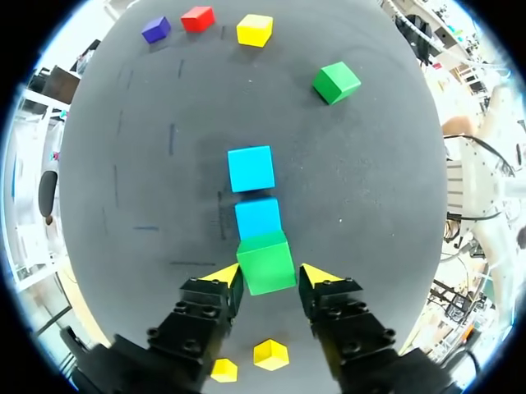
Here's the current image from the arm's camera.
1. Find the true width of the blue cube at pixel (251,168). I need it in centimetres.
3.0 cm
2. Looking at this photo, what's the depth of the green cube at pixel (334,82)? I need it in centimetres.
11.7 cm
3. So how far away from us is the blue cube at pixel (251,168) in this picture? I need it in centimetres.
11.8 cm
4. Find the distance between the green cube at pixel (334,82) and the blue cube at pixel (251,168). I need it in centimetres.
10.6 cm
